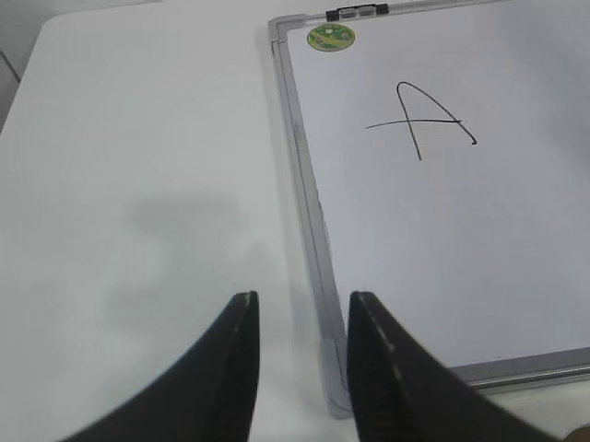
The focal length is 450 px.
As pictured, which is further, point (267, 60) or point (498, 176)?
point (267, 60)

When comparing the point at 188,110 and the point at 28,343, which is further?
the point at 188,110

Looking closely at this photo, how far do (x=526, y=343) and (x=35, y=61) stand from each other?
61.1cm

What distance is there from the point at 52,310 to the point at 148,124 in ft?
0.703

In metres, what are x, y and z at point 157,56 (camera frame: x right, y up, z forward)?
(-0.170, 0.184, 0.561)

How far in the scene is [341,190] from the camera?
41.6 centimetres

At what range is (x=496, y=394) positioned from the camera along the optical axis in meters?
0.306

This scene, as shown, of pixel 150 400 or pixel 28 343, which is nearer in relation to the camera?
pixel 150 400

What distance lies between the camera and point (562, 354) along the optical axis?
318mm

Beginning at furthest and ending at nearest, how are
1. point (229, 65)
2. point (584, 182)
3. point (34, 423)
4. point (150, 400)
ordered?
point (229, 65) → point (584, 182) → point (34, 423) → point (150, 400)

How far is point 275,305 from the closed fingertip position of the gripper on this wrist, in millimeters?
237

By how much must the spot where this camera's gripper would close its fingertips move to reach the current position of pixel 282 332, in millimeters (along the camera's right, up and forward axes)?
(-12, -60, 219)

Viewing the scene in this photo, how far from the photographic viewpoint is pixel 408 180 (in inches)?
16.46

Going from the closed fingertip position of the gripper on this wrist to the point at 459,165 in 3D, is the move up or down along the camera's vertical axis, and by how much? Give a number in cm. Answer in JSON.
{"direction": "up", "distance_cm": 7.3}

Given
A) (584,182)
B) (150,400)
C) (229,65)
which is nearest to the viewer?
(150,400)

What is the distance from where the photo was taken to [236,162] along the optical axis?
44.7 cm

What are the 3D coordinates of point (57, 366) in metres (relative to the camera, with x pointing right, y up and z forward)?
(-0.173, -0.117, 0.333)

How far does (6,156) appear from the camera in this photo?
468 millimetres

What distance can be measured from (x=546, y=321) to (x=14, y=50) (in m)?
0.746

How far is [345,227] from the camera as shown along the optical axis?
0.390 metres

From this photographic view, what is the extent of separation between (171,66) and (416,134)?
0.992 ft

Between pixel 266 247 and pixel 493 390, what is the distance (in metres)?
0.197

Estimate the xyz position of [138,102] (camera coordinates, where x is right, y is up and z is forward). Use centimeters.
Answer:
(-17.5, 11.6, 51.0)

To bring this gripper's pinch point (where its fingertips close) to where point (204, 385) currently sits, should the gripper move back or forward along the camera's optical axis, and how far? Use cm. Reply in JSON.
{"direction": "back", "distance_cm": 4.5}

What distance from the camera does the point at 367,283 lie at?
1.173 feet

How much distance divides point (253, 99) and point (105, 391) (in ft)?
1.050

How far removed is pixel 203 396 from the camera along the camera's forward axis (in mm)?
72
